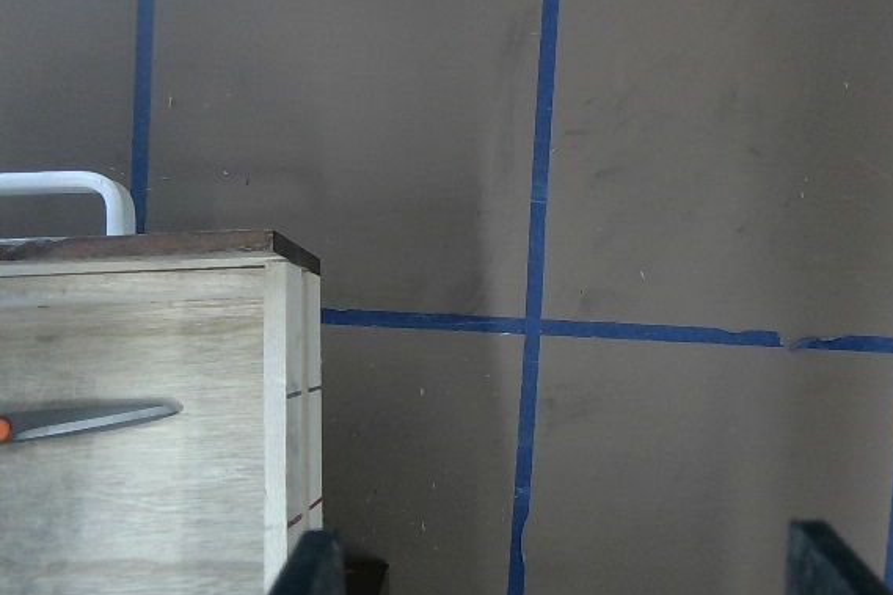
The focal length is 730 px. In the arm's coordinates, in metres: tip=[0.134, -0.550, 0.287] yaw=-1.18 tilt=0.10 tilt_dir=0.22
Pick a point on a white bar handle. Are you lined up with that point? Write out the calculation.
White bar handle: at (22, 182)
Going straight down, the gripper lands at: (521, 368)
Gap right in the image ≈ -0.220 m
Gap up in the image ≈ 0.102 m
Image right, in the arm's axes = (cos(yaw), sin(yaw)) = (cos(-1.18), sin(-1.18)) = (0.381, -0.925)
Image up, in the arm's axes = (-sin(yaw), cos(yaw)) = (0.925, 0.381)
Move = gap right × image right + gap up × image up = -0.220 × (0.381, -0.925) + 0.102 × (0.925, 0.381) = (0.011, 0.242) m
Goal = tip + move = (0.134, -0.550) + (0.011, 0.242) = (0.145, -0.308) m
Distance to move = √(0.011² + 0.242²) = 0.242 m
Lined up (within 0.02 m)? 0.242 ≥ 0.02, so no
